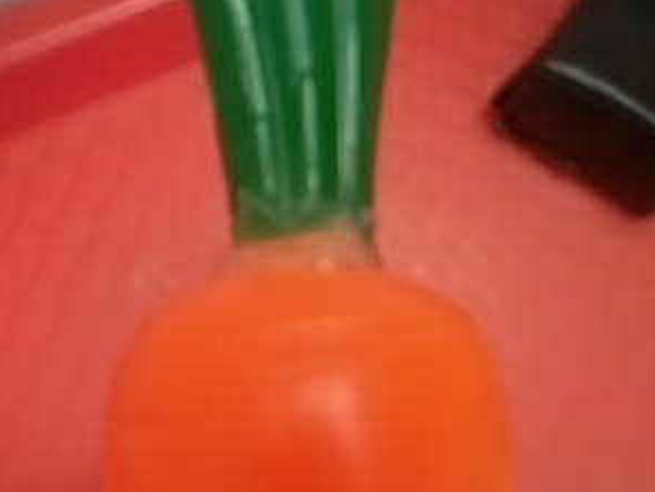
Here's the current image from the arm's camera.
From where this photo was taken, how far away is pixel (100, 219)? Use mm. Approx. 155 millimeters
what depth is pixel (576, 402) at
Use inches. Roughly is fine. Approx. 6 inches
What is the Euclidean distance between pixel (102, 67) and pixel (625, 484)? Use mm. Approx. 144 millimeters
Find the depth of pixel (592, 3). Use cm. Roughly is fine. Approx. 15 centimeters
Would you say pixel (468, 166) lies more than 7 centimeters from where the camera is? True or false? True
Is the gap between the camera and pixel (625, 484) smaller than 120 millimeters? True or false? False
